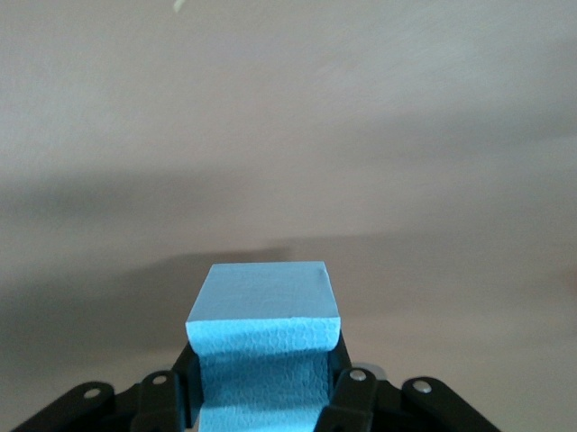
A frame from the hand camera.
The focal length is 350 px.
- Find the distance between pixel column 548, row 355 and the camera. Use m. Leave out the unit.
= 0.28
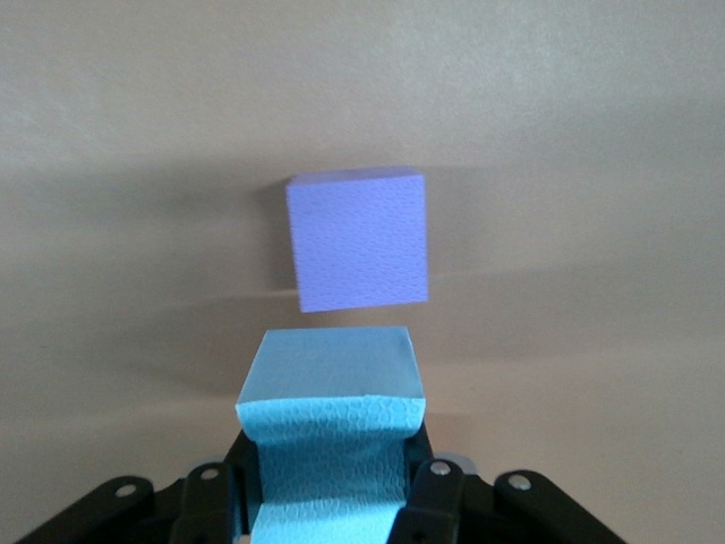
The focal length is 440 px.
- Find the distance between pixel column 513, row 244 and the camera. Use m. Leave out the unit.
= 0.26
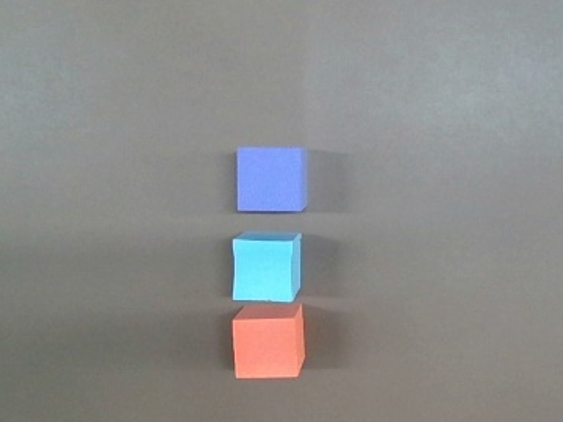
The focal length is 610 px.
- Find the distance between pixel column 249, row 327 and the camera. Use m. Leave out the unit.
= 0.60
